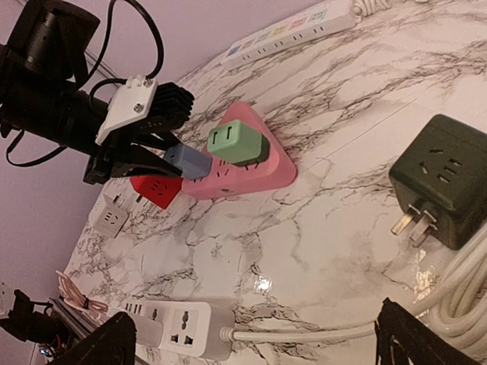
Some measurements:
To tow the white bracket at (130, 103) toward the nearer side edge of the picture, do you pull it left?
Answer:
Yes.
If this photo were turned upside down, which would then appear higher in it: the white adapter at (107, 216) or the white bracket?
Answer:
The white adapter.
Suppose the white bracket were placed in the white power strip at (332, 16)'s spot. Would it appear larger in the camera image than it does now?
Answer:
No.
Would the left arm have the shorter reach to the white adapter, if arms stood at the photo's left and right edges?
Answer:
Yes.
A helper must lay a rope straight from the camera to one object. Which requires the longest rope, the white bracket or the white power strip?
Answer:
The white power strip.
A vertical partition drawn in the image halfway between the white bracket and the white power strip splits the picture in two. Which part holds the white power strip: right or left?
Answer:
Right.
